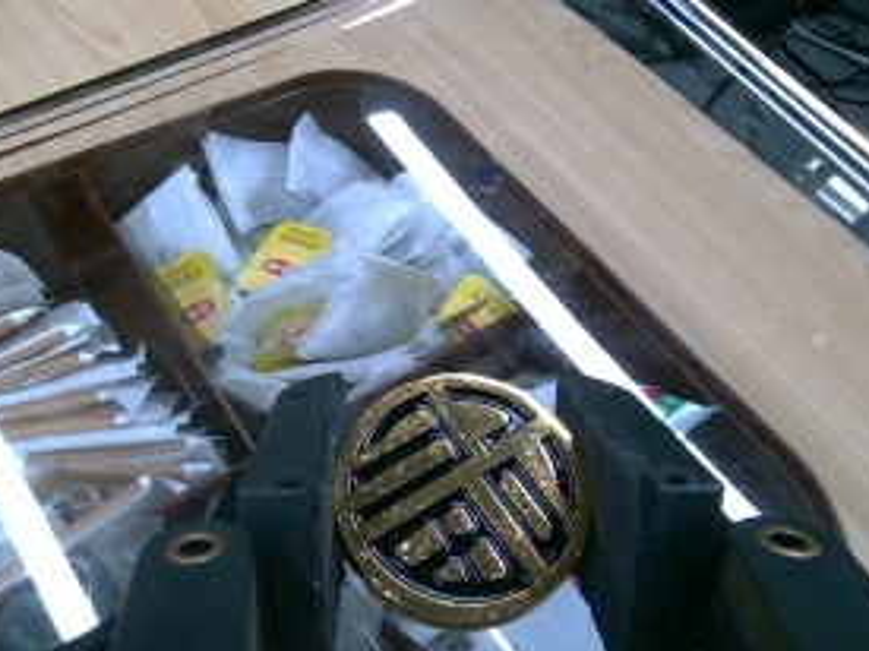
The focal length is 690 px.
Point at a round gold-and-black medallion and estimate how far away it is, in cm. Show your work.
Pixel: (462, 500)
Edge pixels: (404, 386), (519, 615)
Size in the image = sqrt((519 - 404)^2 + (615 - 386)^2) = 256 px
Real size ≈ 3.4 cm
Depth = focal length * real size / size in the image = 690 * 3.4 / 256 = 9.2 cm
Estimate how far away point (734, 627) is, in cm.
6.9
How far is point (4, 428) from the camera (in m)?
0.199
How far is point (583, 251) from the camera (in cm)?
23.2
